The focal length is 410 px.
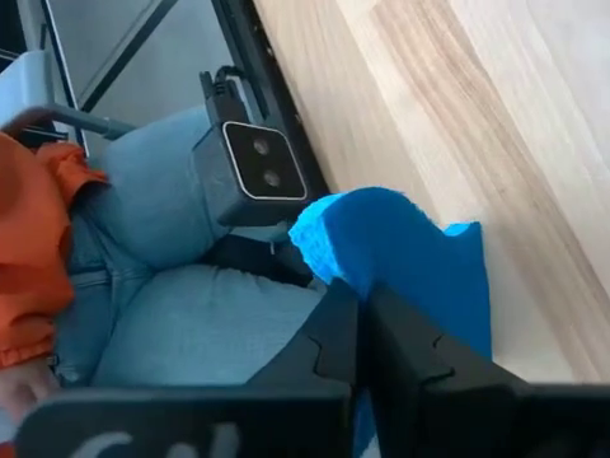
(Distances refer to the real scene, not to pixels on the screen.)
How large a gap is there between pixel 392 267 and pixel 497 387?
66mm

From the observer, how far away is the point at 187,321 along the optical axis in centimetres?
55.3

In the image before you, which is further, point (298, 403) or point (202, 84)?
point (202, 84)

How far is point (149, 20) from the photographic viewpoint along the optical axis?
163.0 centimetres

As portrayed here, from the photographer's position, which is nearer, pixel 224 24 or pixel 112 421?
pixel 112 421

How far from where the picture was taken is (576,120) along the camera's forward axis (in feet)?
0.493

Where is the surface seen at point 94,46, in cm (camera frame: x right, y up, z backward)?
(-95.1, 82.7, -190.8)

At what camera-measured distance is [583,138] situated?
149mm

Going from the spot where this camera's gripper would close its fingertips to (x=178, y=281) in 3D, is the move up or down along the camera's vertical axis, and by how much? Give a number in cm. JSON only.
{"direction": "down", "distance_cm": 5.7}

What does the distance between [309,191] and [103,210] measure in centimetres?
49.6

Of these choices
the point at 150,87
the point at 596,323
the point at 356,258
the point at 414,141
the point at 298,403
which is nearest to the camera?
the point at 298,403

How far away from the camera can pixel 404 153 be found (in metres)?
0.195

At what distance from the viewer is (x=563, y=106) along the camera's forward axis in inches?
6.01

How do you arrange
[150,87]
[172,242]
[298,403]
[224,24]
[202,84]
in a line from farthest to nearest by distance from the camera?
[150,87], [172,242], [224,24], [202,84], [298,403]

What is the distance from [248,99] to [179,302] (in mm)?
393

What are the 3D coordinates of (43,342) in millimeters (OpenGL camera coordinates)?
(-266, -116, -433)

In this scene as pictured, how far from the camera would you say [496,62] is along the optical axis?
168 mm

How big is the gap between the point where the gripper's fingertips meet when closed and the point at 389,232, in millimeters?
19

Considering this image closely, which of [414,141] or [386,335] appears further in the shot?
[414,141]

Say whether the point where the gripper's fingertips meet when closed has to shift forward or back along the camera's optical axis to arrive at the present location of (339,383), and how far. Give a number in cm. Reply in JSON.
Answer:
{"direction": "back", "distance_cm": 5.3}

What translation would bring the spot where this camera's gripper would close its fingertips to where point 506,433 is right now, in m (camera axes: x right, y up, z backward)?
(0.004, -0.002, 0.068)

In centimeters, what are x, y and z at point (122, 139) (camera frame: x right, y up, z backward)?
(-28.8, 14.2, -66.8)

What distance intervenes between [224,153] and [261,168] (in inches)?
0.75

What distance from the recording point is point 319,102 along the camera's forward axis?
227 millimetres

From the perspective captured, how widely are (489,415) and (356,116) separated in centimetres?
18.6

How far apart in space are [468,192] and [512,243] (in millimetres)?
28

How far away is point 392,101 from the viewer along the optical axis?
0.199m
